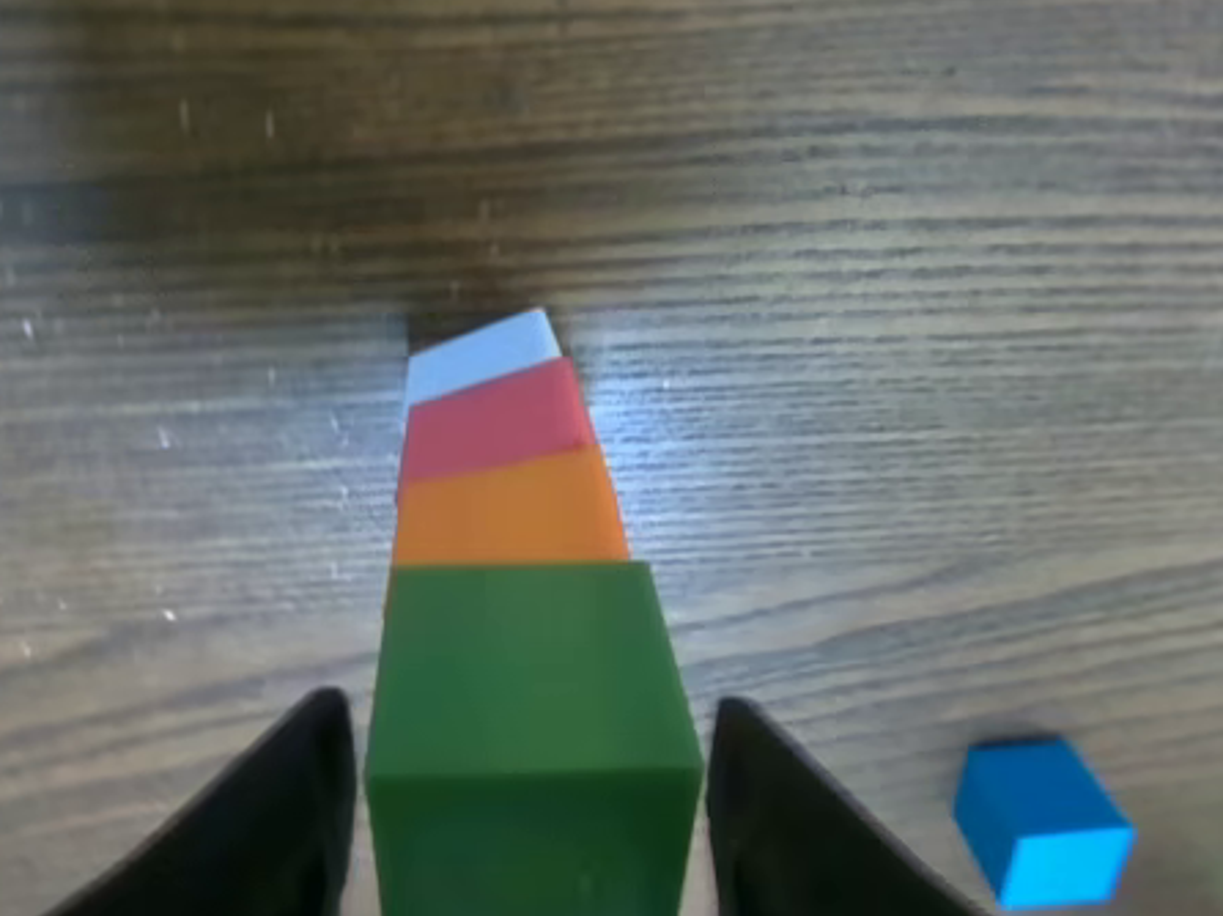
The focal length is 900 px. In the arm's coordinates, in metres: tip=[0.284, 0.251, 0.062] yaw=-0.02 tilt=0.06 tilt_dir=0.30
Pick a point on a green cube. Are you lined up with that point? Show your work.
Green cube: at (530, 673)
Spot straight below the gripper: (528, 740)
Offset right in the image: about -0.001 m
Offset up in the image: about 0.021 m
Image right, in the arm's axes = (cos(yaw), sin(yaw)) = (cos(-0.02), sin(-0.02)) = (1.000, -0.020)
Image up, in the arm's axes = (-sin(yaw), cos(yaw)) = (0.020, 1.000)
Move = offset right * image right + offset up * image up = -0.001 * (1.000, -0.020) + 0.021 * (0.020, 1.000) = (-0.001, 0.021) m
Goal = tip + move = (0.284, 0.251) + (-0.001, 0.021) = (0.283, 0.272) m
Distance to move = sqrt((-0.001)^2 + 0.021^2) = 0.021 m
Lined up (within 0.02 m)? 0.021 >= 0.02, so no
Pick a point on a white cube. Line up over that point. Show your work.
White cube: at (481, 352)
Spot straight below the gripper: (528, 740)
Offset right in the image: about -0.005 m
Offset up in the image: about 0.021 m
Image right, in the arm's axes = (cos(yaw), sin(yaw)) = (cos(-0.02), sin(-0.02)) = (1.000, -0.020)
Image up, in the arm's axes = (-sin(yaw), cos(yaw)) = (0.020, 1.000)
Move = offset right * image right + offset up * image up = -0.005 * (1.000, -0.020) + 0.021 * (0.020, 1.000) = (-0.005, 0.021) m
Goal = tip + move = (0.284, 0.251) + (-0.005, 0.021) = (0.279, 0.272) m
Distance to move = sqrt((-0.005)^2 + 0.021^2) = 0.022 m
Lined up to begin with (within 0.02 m)? 0.022 >= 0.02, so no
